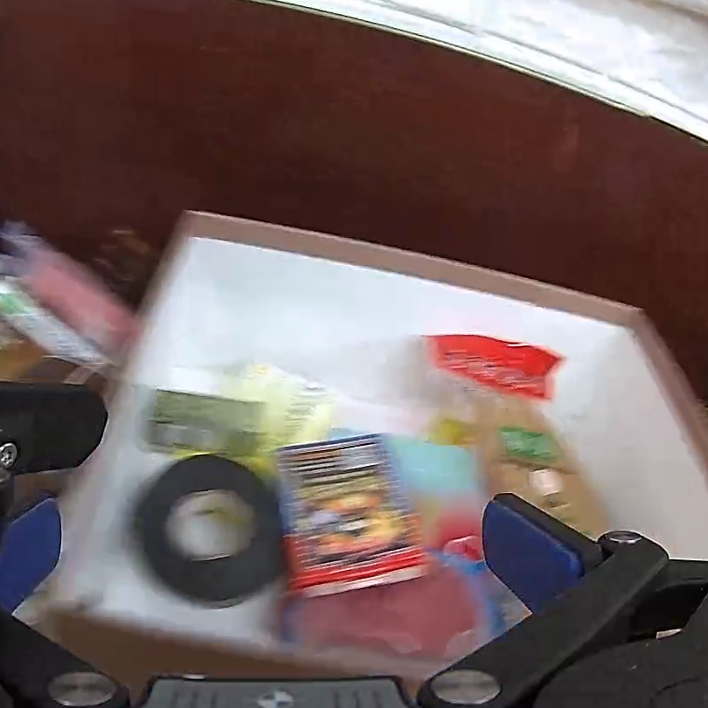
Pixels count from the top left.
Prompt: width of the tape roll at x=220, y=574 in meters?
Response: Edge to edge, the tape roll at x=220, y=574 spans 0.071m.

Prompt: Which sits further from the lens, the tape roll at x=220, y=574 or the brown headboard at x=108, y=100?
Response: Comparing the tape roll at x=220, y=574 and the brown headboard at x=108, y=100, the more distant object is the brown headboard.

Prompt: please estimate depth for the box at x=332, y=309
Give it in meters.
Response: The box at x=332, y=309 lies at roughly 0.401m from the camera.

